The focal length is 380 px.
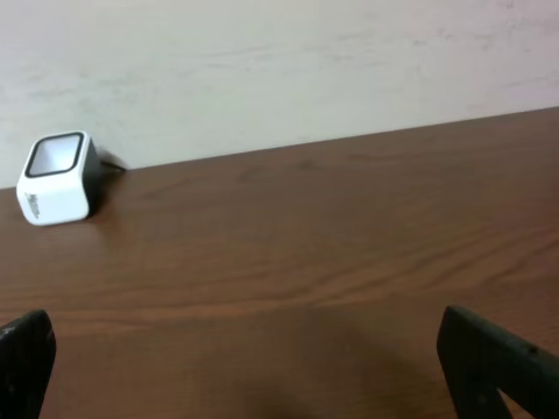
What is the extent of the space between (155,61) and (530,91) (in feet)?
1.84

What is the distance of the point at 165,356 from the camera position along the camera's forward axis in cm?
28.4

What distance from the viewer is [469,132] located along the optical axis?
576 millimetres

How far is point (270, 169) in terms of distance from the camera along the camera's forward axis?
0.54 metres

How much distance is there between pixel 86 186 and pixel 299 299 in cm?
32.3

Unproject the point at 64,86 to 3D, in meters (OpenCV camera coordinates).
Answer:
(-0.314, -0.180, 0.520)

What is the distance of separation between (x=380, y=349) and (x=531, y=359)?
0.22 metres

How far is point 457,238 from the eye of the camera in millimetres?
374

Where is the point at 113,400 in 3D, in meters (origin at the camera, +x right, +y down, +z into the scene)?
(-0.117, 0.136, 0.256)

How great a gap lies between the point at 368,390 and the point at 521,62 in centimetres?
55.3

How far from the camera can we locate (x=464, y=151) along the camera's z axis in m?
0.52

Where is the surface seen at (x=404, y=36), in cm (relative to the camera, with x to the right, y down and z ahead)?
(17.3, -24.2, 54.4)

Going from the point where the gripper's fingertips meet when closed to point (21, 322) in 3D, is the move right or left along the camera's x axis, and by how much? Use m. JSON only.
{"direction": "left", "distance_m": 0.048}

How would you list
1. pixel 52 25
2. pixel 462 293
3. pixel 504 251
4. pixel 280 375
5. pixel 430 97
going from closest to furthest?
pixel 280 375, pixel 462 293, pixel 504 251, pixel 52 25, pixel 430 97

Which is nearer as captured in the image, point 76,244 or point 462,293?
point 462,293

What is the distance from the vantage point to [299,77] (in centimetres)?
55.4

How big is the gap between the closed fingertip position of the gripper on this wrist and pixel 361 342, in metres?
0.21

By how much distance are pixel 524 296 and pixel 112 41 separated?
548 millimetres

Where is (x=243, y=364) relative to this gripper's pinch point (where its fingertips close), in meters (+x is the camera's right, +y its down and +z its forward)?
(-0.016, 0.078, 0.178)

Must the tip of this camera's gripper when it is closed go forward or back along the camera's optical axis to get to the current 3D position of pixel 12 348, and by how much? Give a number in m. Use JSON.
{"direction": "back", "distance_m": 0.022}

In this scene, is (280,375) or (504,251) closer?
(280,375)

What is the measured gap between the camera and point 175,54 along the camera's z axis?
517 millimetres

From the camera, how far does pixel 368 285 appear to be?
33.1 cm

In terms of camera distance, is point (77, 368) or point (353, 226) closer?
point (77, 368)

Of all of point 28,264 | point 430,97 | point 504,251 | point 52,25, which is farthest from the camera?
point 430,97

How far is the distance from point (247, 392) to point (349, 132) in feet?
1.47

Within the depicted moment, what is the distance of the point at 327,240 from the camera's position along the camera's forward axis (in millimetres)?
390
